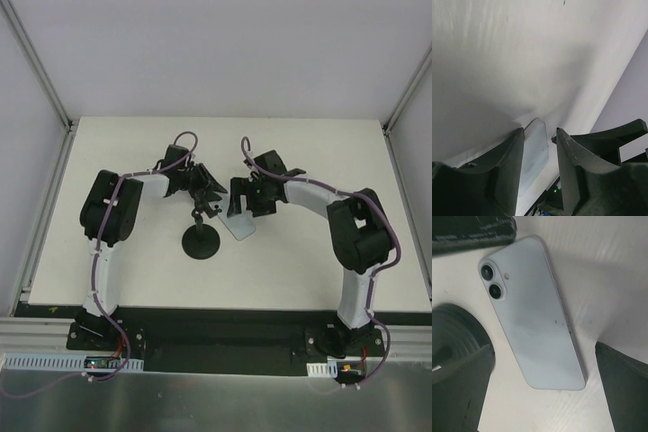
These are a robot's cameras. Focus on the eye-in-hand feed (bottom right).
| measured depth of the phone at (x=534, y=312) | 16.6 cm. |
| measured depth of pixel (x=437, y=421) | 7.4 cm. |
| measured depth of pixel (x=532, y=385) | 20.8 cm. |
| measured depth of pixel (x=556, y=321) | 15.9 cm. |
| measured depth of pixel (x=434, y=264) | 20.2 cm. |
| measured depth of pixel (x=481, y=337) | 20.5 cm. |
